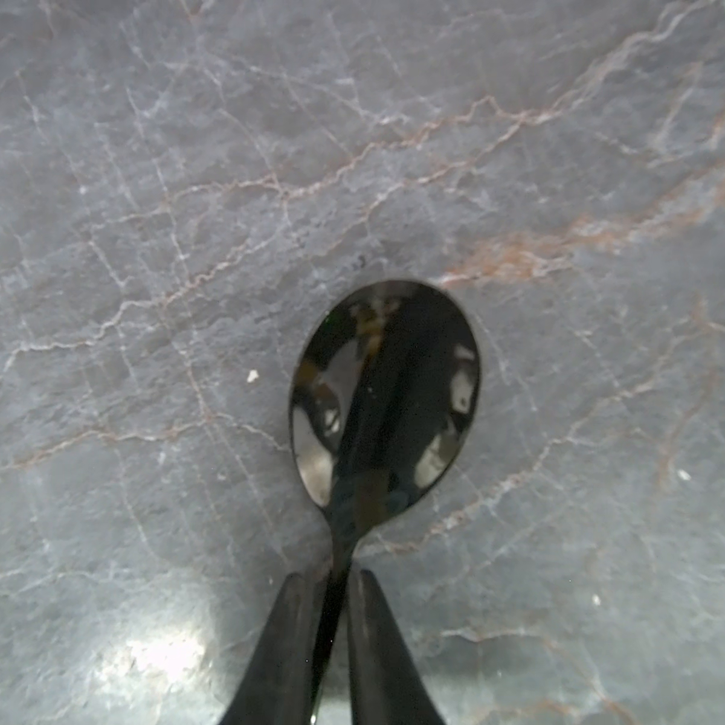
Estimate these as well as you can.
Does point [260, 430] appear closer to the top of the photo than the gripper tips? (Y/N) Y.
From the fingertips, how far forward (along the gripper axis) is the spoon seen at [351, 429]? Around 0.006 metres to go.
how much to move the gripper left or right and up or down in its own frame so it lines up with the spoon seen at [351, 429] You'd move 0.004 metres to the right and 0.039 metres up.
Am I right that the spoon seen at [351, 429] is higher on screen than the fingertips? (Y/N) Y.
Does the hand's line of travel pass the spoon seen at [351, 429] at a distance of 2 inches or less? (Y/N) Y
